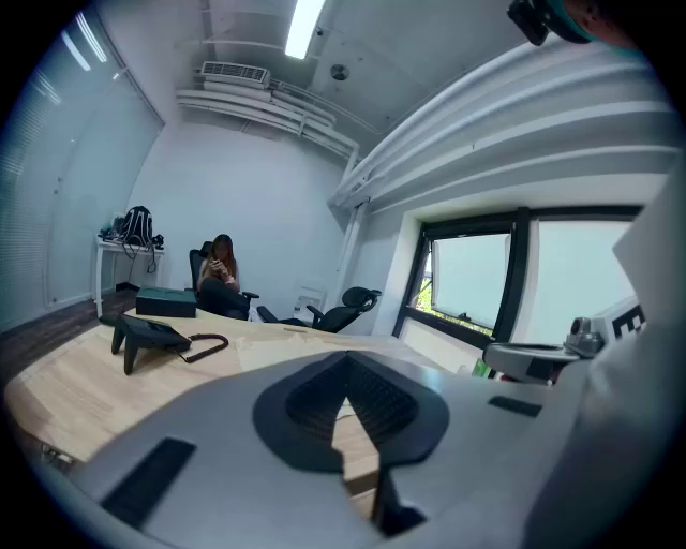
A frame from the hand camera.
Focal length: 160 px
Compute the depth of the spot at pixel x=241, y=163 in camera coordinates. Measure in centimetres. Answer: It's about 162.3 cm away.
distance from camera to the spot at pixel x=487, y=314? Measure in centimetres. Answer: Estimated at 102.5 cm.
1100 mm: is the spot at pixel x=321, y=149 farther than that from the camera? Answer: yes
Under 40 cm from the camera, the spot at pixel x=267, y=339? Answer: no
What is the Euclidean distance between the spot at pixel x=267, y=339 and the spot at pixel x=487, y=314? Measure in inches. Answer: Estimated: 60.3 in.
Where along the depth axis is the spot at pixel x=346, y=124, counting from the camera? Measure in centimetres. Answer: 172.6 cm, roughly.
